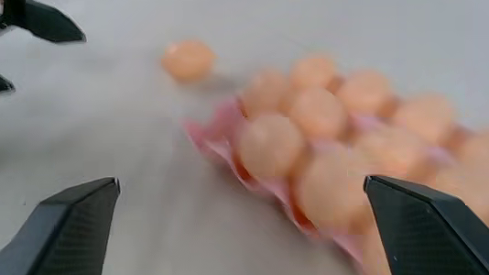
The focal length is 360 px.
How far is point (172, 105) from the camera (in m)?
0.316
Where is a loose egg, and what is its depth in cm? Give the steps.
Location: (190, 60)
Edges: (161, 61), (214, 61)
Span in pixels = 214 - 161 = 53 px
True span ≈ 5.0 cm
Distance from the camera = focal length * true span / span in pixels = 360 * 5.0 / 53 = 34.0 cm
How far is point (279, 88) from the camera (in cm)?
25.0
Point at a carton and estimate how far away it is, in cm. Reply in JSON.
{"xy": [213, 137], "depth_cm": 24.7}
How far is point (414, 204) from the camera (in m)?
0.078
